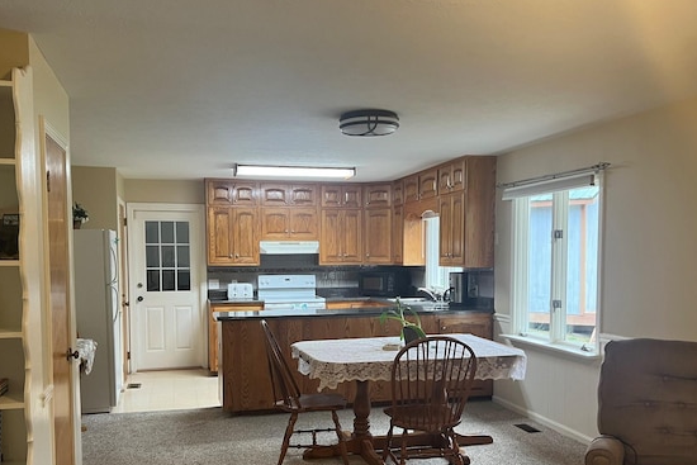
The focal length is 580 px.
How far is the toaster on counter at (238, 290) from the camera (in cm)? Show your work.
Opposite edges: (226, 291), (254, 291)
Real size ≈ 32.7 cm
Size in the image = 254 − 226 = 28 px
Distance from the camera = focal length × real size ÷ size in the image = 580 × 32.7 ÷ 28 = 677.4 cm
